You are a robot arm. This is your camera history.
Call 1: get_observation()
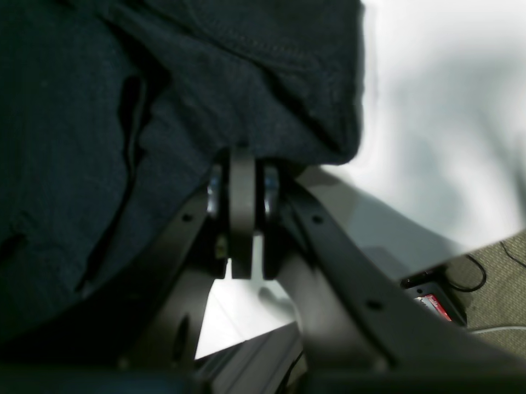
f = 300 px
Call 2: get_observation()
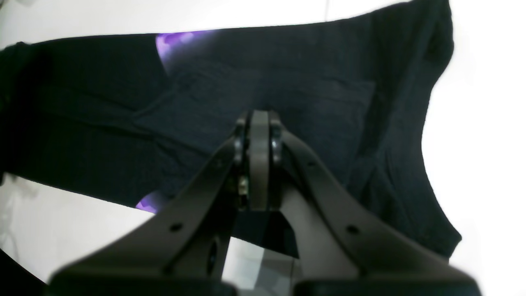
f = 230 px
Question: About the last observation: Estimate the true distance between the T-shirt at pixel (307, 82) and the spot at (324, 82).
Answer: 0.6 in.

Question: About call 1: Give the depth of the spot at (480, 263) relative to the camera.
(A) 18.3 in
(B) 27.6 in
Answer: (B)

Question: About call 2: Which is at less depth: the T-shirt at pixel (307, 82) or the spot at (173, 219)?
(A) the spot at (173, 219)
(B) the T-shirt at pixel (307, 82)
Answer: (A)

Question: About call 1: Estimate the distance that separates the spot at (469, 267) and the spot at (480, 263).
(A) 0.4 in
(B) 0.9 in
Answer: (B)

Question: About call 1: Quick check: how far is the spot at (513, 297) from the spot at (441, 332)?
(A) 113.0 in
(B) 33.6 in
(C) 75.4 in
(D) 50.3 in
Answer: (B)

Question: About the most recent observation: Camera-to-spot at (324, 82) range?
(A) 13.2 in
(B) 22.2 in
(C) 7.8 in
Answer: (C)

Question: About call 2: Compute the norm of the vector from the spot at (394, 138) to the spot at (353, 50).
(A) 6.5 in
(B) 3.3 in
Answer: (B)

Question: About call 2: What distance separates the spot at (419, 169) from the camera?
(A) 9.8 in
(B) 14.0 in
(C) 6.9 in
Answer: (C)

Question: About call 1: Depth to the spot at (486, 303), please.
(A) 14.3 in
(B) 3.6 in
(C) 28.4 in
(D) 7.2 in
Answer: (C)

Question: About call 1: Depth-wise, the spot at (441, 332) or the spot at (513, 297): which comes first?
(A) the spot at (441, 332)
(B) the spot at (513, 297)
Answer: (A)

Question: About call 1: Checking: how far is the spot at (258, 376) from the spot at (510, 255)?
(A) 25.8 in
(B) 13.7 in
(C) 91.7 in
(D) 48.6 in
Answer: (A)

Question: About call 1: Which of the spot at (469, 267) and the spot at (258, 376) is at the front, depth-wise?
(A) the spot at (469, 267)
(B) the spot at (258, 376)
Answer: (B)

